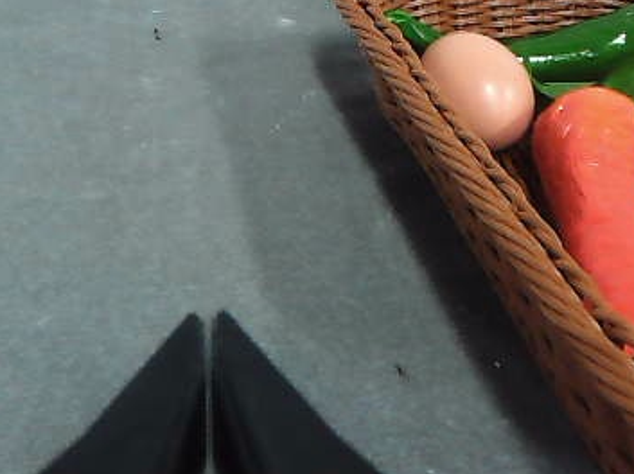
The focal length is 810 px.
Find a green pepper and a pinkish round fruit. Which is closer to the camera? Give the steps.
Green pepper: pixel (627, 27), depth ≈ 37.5 cm
Pinkish round fruit: pixel (482, 85), depth ≈ 33.1 cm
Compare the depths: 33.1 < 37.5
Closer: pinkish round fruit
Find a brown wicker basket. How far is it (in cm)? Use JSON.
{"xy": [482, 194], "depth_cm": 24.7}
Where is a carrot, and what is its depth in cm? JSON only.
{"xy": [602, 212], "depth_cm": 27.2}
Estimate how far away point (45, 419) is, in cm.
25.4
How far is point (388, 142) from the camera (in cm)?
38.3
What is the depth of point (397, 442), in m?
0.247
